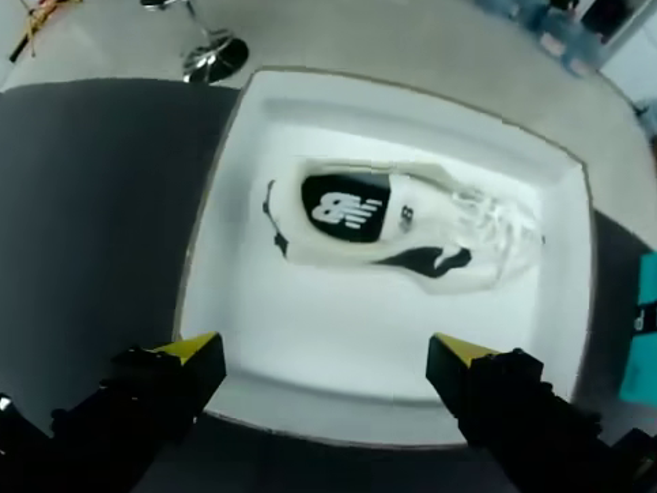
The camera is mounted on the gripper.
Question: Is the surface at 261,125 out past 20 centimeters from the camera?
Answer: Yes

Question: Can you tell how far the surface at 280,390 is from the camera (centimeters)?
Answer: It's about 26.6 centimeters away.

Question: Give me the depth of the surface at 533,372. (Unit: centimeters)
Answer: Estimated at 6.5 centimeters.

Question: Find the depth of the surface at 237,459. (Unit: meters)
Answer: It's 0.259 meters away.

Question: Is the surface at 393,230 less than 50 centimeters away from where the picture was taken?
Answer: Yes

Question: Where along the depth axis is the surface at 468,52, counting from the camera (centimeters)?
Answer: Somewhere near 127.0 centimeters.

